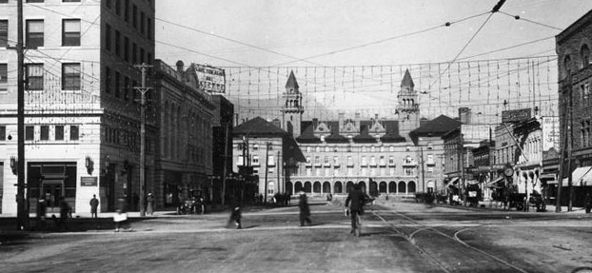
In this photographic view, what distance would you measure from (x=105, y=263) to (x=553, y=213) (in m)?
35.3

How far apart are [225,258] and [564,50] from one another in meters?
49.4

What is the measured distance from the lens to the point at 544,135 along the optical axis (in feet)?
215

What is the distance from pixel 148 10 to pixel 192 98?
15570 mm

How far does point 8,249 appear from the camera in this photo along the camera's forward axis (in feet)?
66.2

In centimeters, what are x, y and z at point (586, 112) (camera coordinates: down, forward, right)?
(-180, 5349, 2203)

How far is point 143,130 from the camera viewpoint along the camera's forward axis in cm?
4186

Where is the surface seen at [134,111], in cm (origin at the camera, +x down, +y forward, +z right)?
(-196, 5558, -1275)

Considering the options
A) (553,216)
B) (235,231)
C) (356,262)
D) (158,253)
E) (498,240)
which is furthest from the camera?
(553,216)

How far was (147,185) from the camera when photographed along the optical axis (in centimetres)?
5894

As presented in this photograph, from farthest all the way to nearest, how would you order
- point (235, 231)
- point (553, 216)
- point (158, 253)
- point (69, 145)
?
point (69, 145) > point (553, 216) > point (235, 231) > point (158, 253)

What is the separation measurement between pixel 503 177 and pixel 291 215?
123 feet

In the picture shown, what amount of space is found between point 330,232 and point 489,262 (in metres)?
10.7

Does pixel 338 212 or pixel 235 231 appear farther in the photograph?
pixel 338 212

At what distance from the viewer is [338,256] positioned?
1629cm

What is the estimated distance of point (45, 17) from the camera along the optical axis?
47019 millimetres

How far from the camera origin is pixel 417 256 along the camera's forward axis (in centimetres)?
1613

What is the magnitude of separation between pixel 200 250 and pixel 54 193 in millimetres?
31691

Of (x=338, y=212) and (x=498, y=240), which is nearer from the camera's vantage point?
(x=498, y=240)

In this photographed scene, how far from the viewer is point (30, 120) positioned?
1834 inches

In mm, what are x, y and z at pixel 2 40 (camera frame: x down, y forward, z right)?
(-6504, 47536, -19867)

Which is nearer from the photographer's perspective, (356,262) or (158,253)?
(356,262)

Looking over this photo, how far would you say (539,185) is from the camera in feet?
229
